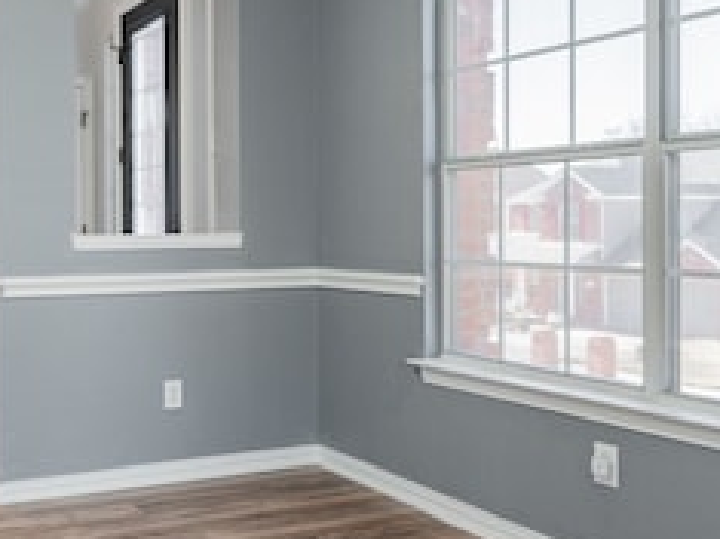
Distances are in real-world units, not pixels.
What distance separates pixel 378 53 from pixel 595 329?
1444mm

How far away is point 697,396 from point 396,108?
1.55 metres

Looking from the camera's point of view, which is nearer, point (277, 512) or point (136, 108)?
point (277, 512)

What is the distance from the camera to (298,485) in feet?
12.9

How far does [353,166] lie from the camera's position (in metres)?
4.01

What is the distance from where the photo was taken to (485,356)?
3.57 metres

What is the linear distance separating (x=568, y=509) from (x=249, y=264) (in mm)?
1657

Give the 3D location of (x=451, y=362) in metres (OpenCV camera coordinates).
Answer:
(0.31, 0.34, 3.59)

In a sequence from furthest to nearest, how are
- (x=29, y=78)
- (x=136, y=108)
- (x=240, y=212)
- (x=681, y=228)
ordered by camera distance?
(x=136, y=108)
(x=240, y=212)
(x=29, y=78)
(x=681, y=228)

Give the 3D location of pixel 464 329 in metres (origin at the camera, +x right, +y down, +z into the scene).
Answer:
(0.36, 0.22, 3.66)

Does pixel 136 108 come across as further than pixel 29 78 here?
Yes

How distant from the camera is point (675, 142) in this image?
9.39ft

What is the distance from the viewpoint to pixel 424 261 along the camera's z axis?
366 cm

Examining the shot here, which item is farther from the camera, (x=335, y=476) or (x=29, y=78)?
(x=335, y=476)

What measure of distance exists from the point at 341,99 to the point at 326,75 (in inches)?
7.1

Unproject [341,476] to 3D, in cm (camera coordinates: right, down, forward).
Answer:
(-11, 90, 409)

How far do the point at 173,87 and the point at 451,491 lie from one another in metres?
2.86

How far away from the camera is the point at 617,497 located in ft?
9.80

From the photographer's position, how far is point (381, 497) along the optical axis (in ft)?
12.5

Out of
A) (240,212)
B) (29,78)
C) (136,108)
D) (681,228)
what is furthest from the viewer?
(136,108)

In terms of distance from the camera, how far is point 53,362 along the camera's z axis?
3.54 m

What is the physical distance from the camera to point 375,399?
393 centimetres

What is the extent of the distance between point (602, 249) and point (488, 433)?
0.76 meters
